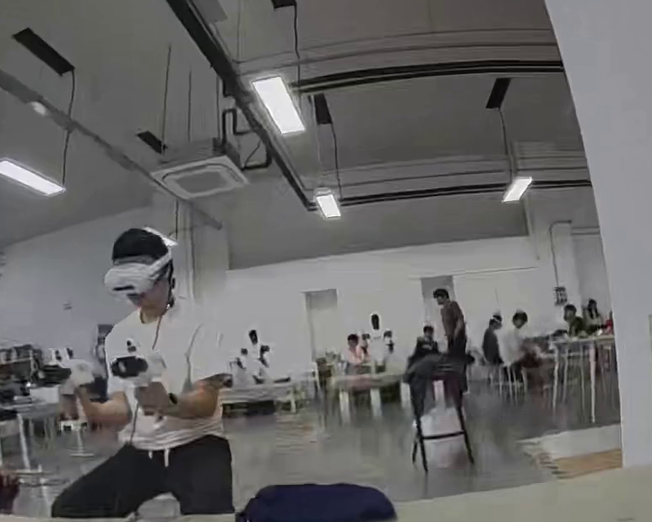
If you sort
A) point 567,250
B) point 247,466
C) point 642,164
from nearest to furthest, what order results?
point 642,164
point 247,466
point 567,250

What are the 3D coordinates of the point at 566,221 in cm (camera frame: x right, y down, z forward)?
(452.5, -90.4, 846.0)

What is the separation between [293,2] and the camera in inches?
225.77

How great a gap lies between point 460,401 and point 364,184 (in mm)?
6752

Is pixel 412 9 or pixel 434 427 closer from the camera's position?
pixel 434 427

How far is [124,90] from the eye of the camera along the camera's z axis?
6.888 metres

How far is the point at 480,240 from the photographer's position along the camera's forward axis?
8.558m

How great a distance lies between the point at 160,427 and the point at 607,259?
1594mm

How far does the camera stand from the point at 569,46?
1.597m

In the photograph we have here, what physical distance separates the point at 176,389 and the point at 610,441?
296.5 centimetres

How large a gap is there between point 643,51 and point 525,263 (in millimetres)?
7778

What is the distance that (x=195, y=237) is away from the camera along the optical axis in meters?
9.162

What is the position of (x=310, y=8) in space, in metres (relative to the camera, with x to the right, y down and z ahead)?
(-0.275, -3.310, 5.845)

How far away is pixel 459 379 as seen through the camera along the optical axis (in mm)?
3124

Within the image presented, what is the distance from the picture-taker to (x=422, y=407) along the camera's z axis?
10.276 feet

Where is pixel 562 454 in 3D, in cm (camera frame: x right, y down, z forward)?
(155.5, 123.4, 270.2)

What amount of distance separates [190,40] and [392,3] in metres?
2.683

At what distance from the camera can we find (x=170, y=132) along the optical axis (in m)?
8.212

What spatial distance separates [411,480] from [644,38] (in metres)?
2.753

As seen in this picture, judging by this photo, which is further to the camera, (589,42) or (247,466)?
(247,466)

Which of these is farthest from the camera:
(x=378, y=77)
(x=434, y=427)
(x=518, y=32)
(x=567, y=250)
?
(x=567, y=250)

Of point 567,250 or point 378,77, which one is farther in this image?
point 567,250

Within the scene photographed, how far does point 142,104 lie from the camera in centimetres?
730.7
